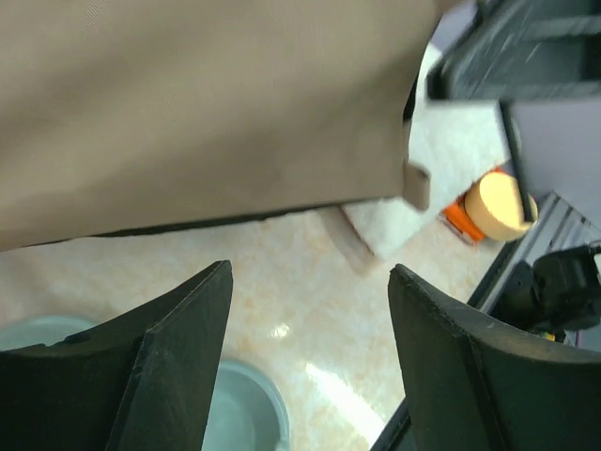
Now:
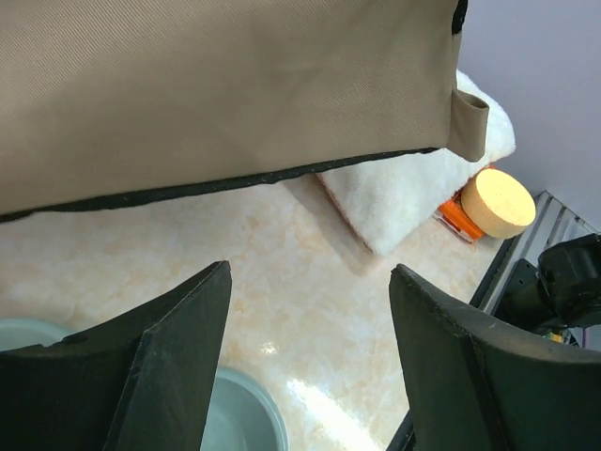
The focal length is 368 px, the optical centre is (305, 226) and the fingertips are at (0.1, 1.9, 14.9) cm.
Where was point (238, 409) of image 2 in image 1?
[246, 395]
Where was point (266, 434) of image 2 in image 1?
[270, 419]
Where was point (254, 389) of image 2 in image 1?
[260, 380]
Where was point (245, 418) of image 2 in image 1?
[252, 403]
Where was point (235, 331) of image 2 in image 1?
[245, 326]
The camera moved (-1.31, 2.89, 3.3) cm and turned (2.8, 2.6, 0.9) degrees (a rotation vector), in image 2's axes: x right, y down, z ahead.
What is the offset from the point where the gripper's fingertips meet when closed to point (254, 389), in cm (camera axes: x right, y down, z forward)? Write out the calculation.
Same point in image 1: (260, 380)
Lens distortion: small
Without the rotation = (260, 380) rotated by (-2.8, -2.6, -0.9) degrees = (244, 404)
Disparity in y = 404 - 389 = 15 px
Pixels from centre = 404 - 226 = 178 px
Depth = (focal length * move down - pixels from centre * move ahead) / disparity = (368 * 2.89 - 178 * 3.3) / 15 = (1063.52 - 587.4) / 15 = 476.12 / 15 = 31.7 cm
Right of the camera ≈ -4.4 cm
Down from the camera ≈ 14.2 cm
From the fingertips = (right, down, depth) - fingertips = (-4.4, 14.2, 31.7) - (0.1, 1.9, 14.9) = (-4.5, 12.3, 16.8) cm
Is that point where the fingertips would close? no
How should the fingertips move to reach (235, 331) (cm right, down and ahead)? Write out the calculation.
Same point in image 1: (245, 326)
Lens distortion: small
Without the rotation = (245, 326) rotated by (-2.8, -2.6, -0.9) degrees = (228, 348)
Disparity in y = 348 - 331 = 17 px
Pixels from centre = 348 - 226 = 122 px
Depth = (focal length * move down - pixels from centre * move ahead) / disparity = (368 * 2.89 - 122 * 3.3) / 17 = (1063.52 - 402.6) / 17 = 660.92 / 17 = 38.9 cm
Right of the camera = (x - centre x) * depth / focal length = (235 - 305) * 38.9 / 368 = -7.4 cm
Down from the camera = (y - centre y) * depth / focal length = (331 - 226) * 38.9 / 368 = 11.1 cm
From the fingertips = (right, down, depth) - fingertips = (-7.4, 11.1, 38.9) - (0.1, 1.9, 14.9) = (-7.5, 9.2, 24.0) cm
Is that point where the fingertips would close? no
